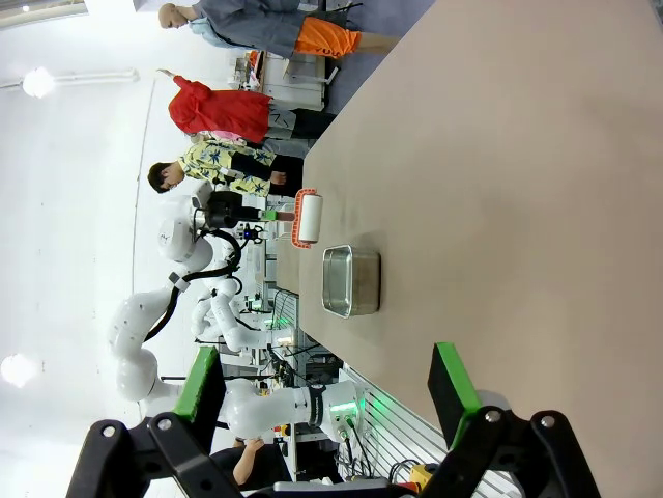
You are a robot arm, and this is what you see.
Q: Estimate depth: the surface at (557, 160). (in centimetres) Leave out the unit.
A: 28.0
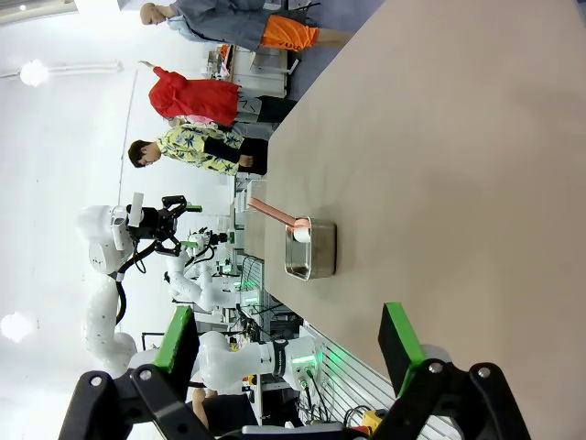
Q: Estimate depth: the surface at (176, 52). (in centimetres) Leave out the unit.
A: 425.9
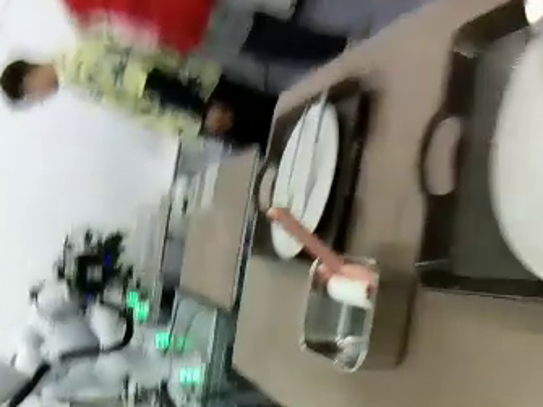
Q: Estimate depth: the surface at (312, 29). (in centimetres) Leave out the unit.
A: 329.7
